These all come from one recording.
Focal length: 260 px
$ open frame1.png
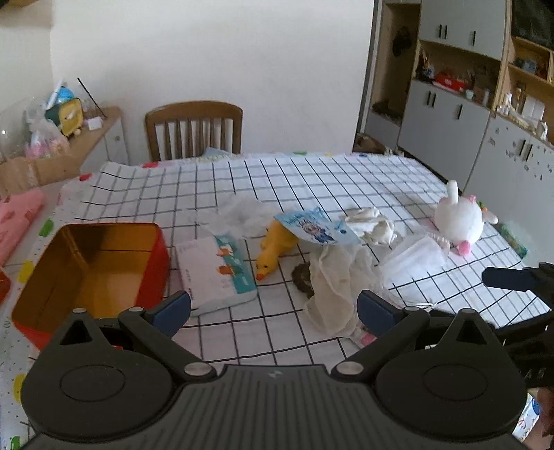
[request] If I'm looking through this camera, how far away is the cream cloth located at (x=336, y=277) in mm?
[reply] The depth is 288 millimeters.
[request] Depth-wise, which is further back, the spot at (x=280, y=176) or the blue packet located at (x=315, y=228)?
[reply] The spot at (x=280, y=176) is deeper.
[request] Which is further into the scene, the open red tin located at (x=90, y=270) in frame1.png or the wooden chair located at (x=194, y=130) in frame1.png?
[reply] Looks like the wooden chair.
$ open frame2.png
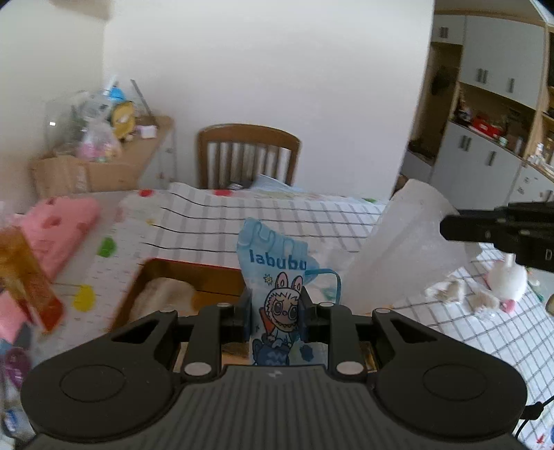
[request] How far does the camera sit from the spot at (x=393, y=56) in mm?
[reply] I'd say 1005 millimeters.
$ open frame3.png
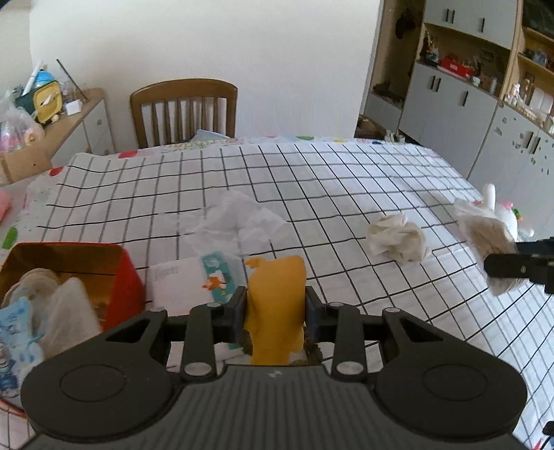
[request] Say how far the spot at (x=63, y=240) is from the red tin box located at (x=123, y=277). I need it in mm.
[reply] About 191 millimeters.
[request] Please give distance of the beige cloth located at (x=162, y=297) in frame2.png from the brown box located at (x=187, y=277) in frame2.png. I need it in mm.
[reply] 52 millimeters
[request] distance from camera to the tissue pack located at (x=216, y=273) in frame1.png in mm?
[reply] It's 309 millimeters away.
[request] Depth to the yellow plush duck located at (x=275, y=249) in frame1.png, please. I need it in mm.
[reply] Maybe 352 millimeters.
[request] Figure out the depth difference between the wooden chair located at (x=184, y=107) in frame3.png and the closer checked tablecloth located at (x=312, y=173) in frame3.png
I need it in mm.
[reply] Just about 516 millimeters.
